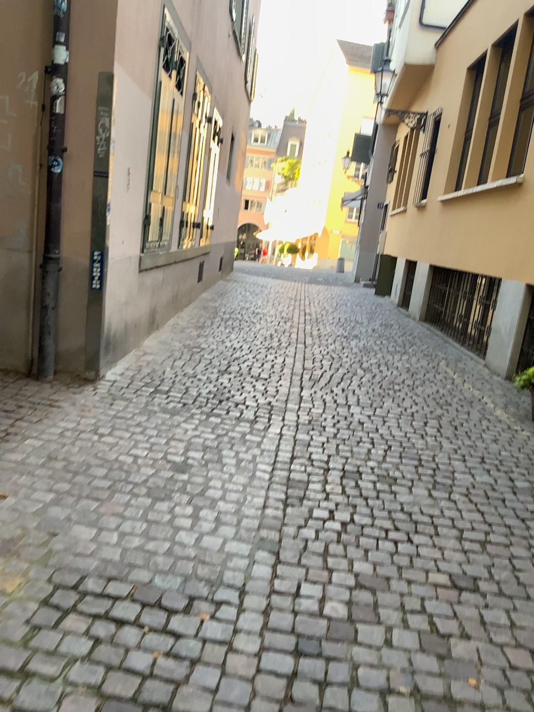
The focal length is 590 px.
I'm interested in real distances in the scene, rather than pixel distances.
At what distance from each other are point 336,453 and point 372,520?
31.6 inches

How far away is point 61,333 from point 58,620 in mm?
2710

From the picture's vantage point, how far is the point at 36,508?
2.44 m

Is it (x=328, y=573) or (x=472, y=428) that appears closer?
(x=328, y=573)

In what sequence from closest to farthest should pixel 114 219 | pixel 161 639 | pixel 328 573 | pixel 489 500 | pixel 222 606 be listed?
pixel 161 639 → pixel 222 606 → pixel 328 573 → pixel 489 500 → pixel 114 219

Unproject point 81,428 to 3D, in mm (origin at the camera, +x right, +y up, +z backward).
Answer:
(-1042, -451, -3336)

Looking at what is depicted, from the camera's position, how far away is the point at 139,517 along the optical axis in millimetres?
2496

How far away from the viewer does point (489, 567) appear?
2.42m

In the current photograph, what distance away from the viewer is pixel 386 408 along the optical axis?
4.48m

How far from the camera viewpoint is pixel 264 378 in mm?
4945

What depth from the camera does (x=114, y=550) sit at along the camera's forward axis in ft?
7.32

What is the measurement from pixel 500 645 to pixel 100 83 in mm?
3871

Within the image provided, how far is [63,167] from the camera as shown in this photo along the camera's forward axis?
3.96 m

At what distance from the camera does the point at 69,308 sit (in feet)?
13.9

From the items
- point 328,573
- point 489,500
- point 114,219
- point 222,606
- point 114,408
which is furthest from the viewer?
point 114,219

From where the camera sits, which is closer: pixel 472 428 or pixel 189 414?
pixel 189 414

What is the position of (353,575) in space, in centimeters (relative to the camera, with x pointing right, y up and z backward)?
(33, -87, -227)

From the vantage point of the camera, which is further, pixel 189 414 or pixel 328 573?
pixel 189 414

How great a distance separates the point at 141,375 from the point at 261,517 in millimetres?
2169

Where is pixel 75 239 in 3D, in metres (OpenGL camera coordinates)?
(-1.32, 0.76, -4.12)

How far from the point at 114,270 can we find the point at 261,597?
2.96 metres

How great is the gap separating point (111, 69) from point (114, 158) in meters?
0.56

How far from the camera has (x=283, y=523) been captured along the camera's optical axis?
2623 mm
